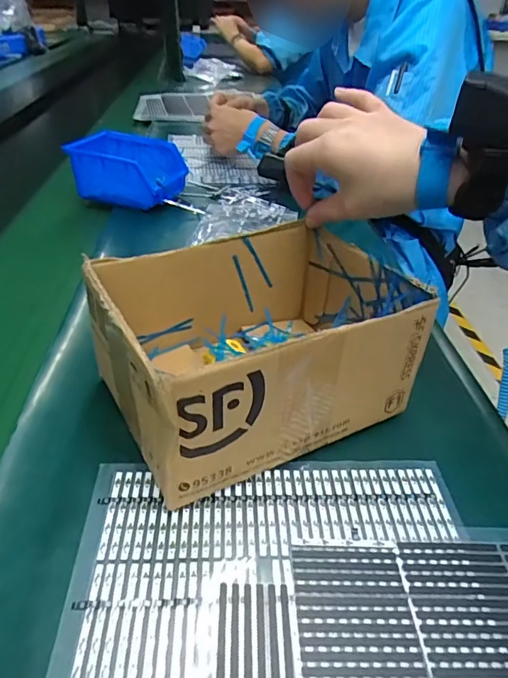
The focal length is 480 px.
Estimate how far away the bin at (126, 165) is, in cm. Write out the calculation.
Endpoints: (63, 150), (188, 170)
Physical span ≈ 18.2 cm
Span in the image = √((188 − 63)² + (170 − 150)²) = 127 px
Depth = focal length × physical span ÷ span in the image = 480 × 18.2 ÷ 127 = 68.8 cm
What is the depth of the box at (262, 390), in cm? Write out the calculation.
Endpoints: (127, 425), (432, 295)
Physical span ≈ 24.3 cm
Span in the image = √((432 − 127)² + (425 − 295)²) = 332 px
Depth = focal length × physical span ÷ span in the image = 480 × 24.3 ÷ 332 = 35.1 cm
